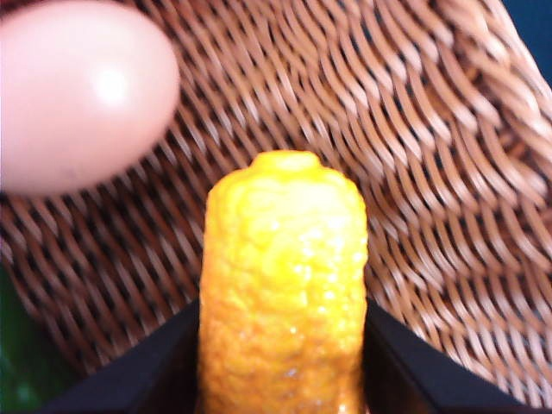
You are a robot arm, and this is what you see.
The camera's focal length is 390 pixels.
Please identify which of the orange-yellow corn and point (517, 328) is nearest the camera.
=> orange-yellow corn
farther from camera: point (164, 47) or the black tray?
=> No black tray in this image.
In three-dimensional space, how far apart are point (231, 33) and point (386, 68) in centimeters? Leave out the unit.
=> 5.9
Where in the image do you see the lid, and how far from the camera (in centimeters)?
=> Lid not visible.
